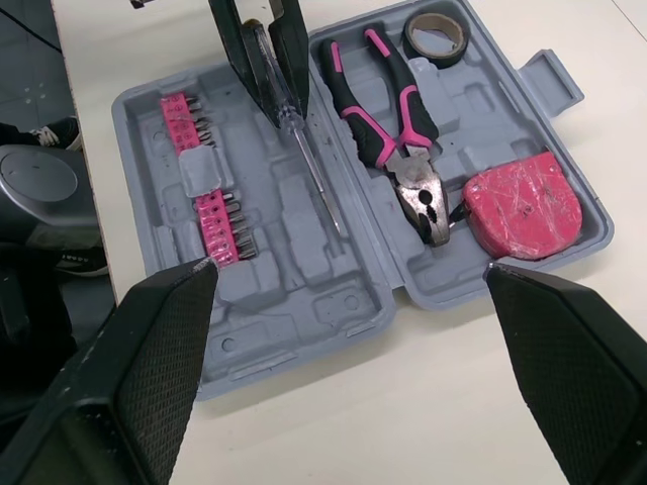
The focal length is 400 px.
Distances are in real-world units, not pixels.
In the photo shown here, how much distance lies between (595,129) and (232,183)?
231 millimetres

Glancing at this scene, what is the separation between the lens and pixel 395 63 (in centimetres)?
24.3

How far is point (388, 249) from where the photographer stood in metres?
0.208

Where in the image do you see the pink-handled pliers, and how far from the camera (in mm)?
(417,116), 230 mm

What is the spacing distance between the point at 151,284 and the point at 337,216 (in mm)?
149

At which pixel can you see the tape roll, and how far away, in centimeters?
(437, 35), 26.2 centimeters

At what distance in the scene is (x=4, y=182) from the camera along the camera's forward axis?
30.6cm

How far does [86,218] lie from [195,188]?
183 mm

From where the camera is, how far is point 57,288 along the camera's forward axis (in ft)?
1.052

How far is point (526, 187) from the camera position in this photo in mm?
214

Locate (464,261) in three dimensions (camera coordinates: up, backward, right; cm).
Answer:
(-0.9, -22.0, 7.8)

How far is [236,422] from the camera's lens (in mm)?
203

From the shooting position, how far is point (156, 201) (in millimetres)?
237

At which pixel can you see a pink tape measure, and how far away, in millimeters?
(521, 208), 210 millimeters

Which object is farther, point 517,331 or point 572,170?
point 572,170

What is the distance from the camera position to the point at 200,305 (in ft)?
0.288

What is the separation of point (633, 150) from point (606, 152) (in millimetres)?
17

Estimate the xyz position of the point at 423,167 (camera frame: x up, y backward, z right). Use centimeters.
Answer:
(4.4, -22.4, 5.6)

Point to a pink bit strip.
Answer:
[215,228]

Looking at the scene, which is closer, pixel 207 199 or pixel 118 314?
pixel 118 314

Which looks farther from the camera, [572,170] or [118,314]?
[572,170]
